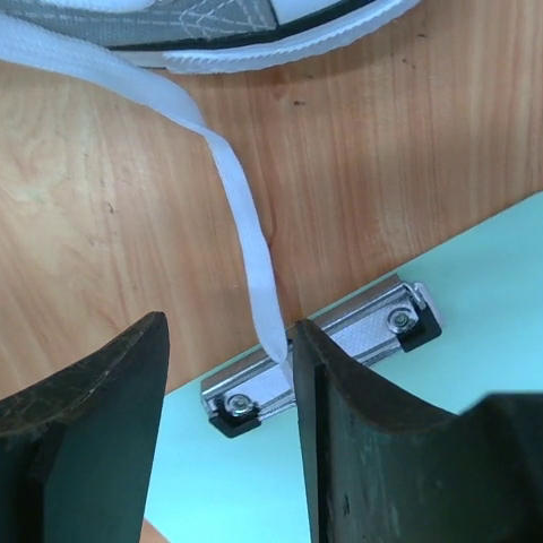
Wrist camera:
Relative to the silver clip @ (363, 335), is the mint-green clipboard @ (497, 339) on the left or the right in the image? right
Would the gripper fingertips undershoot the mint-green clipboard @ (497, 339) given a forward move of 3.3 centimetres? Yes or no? no
